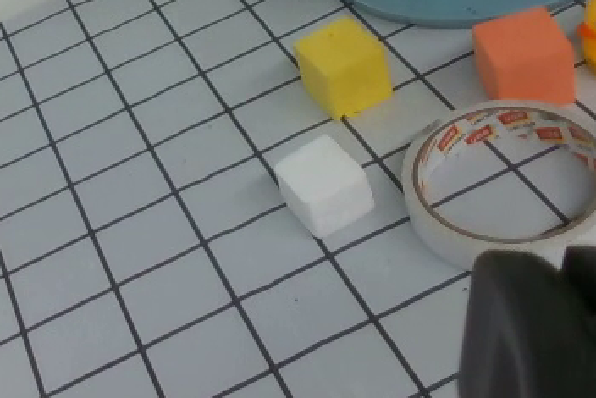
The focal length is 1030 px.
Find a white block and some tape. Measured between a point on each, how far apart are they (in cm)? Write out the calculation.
White block: pixel (325, 188), depth ≈ 47.1 cm
Tape: pixel (480, 124), depth ≈ 49.6 cm
Gap across the image ≈ 8.3 cm
Depth gap = 49.6 − 47.1 = 2.5 cm
Total distance = √(gap across the image² + depth gap²) = √(8.3² + 2.5²) = 8.7 cm
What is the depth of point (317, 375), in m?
0.430
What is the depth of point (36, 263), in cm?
52.1
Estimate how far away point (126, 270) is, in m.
0.501
